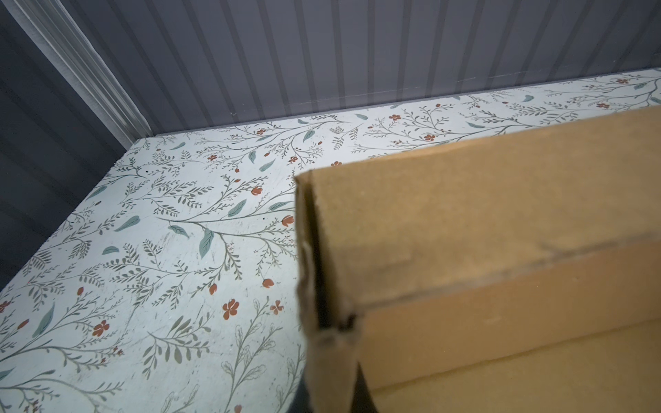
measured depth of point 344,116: 41.8 cm
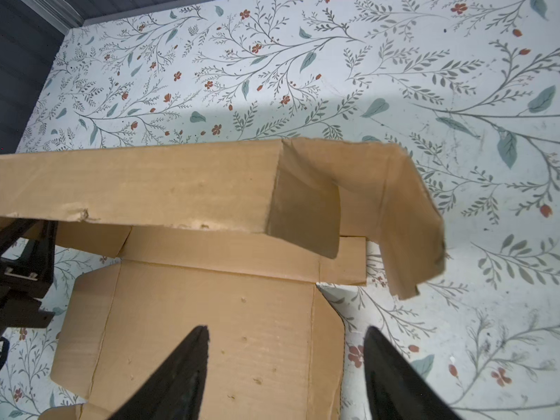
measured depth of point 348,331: 22.9 cm
